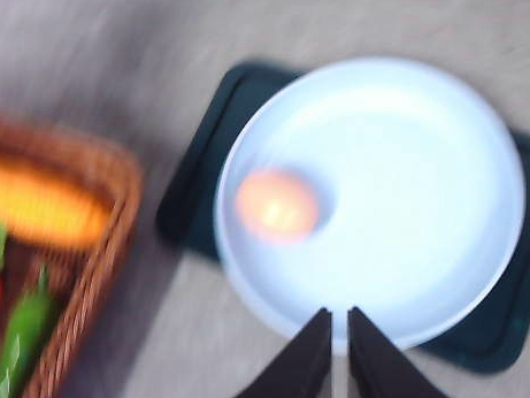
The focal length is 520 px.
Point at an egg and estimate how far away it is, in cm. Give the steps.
Position in the image: (277, 207)
Opposite edges: (236, 205), (317, 205)
Size in the image = 317 - 236 = 81 px
True size ≈ 5.6 cm
Distance from the camera = focal length × true size / size in the image = 520 × 5.6 / 81 = 36.0 cm
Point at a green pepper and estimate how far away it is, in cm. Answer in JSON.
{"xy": [35, 313], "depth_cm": 34.0}
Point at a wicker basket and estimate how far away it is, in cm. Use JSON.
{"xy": [99, 165], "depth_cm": 34.5}
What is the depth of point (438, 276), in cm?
33.1
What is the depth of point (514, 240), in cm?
30.5
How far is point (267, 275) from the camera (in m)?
0.348
